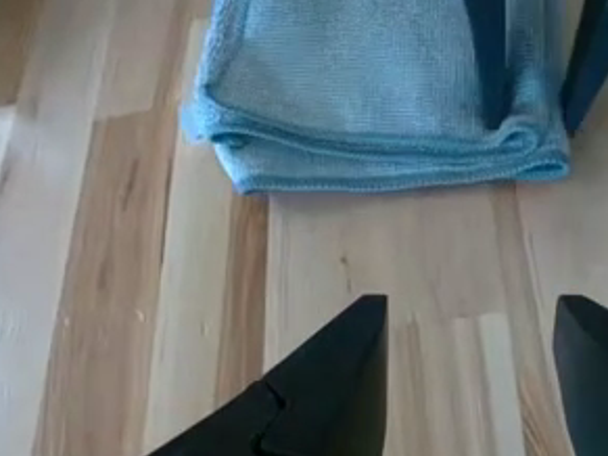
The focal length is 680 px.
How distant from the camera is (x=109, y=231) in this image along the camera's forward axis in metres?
0.30

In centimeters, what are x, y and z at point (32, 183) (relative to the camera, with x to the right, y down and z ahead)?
(-11.8, -2.0, 32.4)

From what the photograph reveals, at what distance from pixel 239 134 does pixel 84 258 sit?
83mm

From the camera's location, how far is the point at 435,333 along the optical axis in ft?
0.76

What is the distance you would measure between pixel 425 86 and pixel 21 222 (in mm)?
183

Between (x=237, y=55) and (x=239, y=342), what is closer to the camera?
(x=239, y=342)

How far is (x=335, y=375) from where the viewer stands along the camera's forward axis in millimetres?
76

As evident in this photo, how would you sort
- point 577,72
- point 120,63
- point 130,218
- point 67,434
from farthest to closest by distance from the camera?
point 120,63 → point 130,218 → point 67,434 → point 577,72

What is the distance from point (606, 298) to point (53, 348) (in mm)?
208

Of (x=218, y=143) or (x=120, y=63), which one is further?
(x=120, y=63)

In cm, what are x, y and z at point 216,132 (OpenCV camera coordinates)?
(-3.3, -3.7, 27.2)

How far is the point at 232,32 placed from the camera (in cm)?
30.2

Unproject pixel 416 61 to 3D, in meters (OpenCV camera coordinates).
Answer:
(0.047, -0.069, 0.275)

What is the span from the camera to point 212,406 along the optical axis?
0.811ft

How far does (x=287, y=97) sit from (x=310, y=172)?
1.50 inches

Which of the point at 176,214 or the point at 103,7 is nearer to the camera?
the point at 176,214

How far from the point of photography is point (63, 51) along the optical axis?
359 mm

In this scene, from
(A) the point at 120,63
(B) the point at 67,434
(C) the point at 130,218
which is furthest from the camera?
(A) the point at 120,63

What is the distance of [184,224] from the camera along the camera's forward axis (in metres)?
0.29

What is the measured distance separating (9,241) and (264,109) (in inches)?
4.92

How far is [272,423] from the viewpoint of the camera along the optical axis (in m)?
0.07

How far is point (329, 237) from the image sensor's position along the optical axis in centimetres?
26.1

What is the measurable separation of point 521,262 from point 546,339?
0.096 ft
